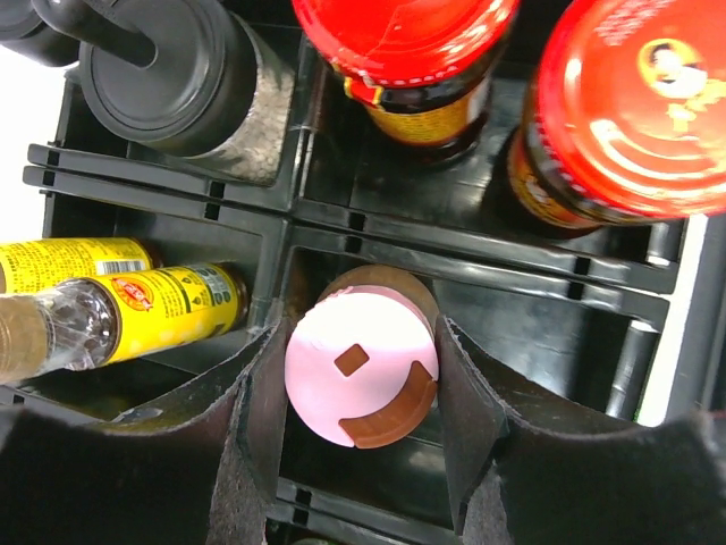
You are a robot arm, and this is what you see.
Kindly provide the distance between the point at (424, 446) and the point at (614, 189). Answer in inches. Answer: 7.2 in
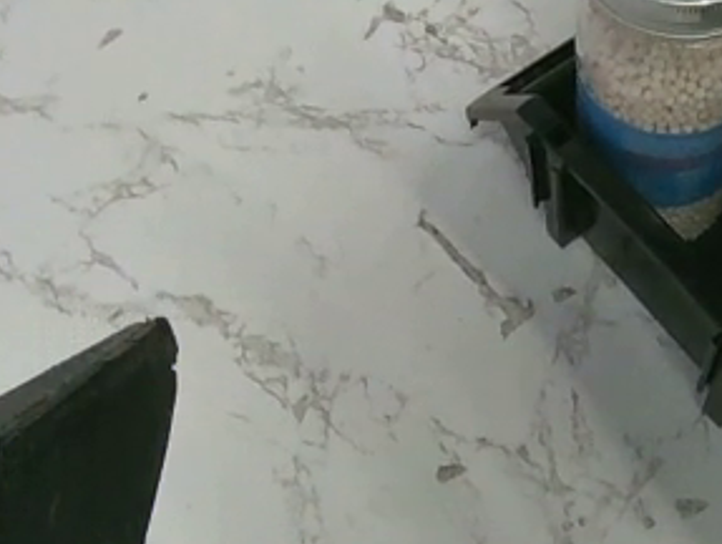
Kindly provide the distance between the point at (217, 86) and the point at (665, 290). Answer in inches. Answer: 8.7 in
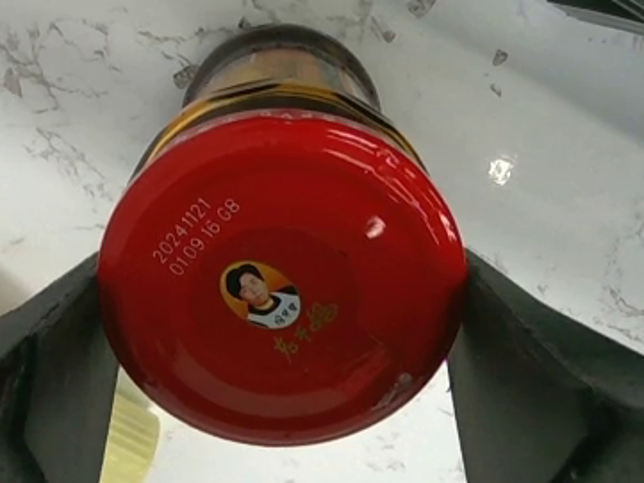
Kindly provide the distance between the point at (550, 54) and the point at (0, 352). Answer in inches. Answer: 8.4 in
